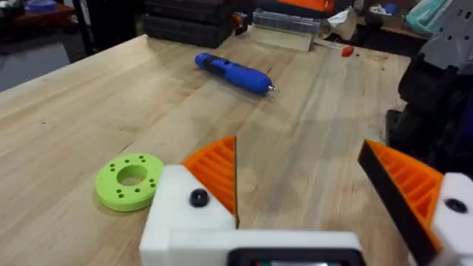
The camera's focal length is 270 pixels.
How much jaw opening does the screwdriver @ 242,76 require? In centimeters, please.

4.3 cm

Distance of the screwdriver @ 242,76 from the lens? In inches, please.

22.6 in

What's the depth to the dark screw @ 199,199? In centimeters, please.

13.1 cm

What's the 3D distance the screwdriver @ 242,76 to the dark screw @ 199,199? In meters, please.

0.473 m

